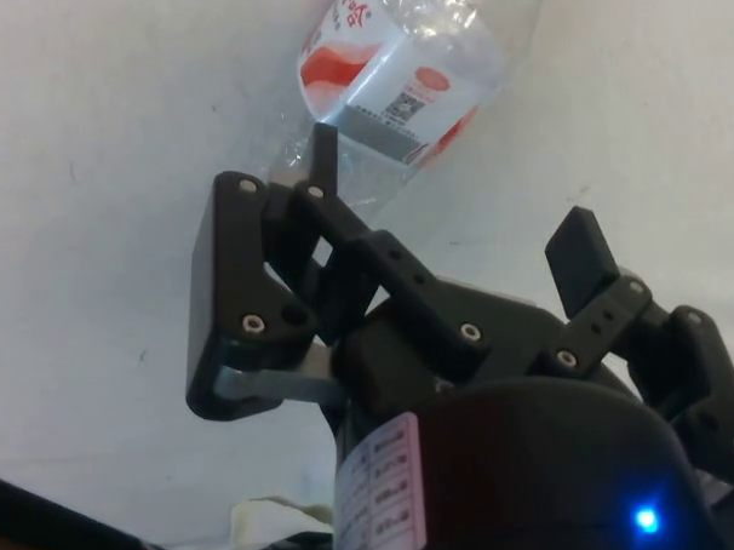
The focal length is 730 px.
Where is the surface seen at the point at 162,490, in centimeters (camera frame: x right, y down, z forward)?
(-19.0, 20.0, 68.5)

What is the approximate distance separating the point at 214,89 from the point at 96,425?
0.346 meters

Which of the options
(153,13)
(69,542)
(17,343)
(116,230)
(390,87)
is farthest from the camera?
(69,542)

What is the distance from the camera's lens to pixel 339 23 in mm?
269

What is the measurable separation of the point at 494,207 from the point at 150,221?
0.186 m

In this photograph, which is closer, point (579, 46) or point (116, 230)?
point (579, 46)

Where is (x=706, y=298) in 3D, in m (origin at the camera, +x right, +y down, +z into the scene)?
(0.223, 0.016, 0.489)

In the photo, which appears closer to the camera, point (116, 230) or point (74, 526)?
point (116, 230)

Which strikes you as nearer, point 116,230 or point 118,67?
point 118,67

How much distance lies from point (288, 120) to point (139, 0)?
8.3cm

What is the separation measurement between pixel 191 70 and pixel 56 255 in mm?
152

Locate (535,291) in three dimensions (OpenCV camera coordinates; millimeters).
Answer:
(108, 10, 472)

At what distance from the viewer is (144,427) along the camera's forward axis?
1.906 ft

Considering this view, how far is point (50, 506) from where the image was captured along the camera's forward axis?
2.282 ft

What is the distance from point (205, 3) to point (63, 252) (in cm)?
17.9

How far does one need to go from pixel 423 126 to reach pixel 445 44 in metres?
0.035

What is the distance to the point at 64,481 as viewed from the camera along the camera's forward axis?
65.2 centimetres

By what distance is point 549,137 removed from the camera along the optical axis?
0.369 meters

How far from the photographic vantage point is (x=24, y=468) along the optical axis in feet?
2.044

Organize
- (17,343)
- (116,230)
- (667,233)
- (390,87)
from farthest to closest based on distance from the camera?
(17,343) > (667,233) > (116,230) > (390,87)

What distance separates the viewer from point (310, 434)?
612 mm

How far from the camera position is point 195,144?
0.353m

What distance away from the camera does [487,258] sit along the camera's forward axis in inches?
17.42
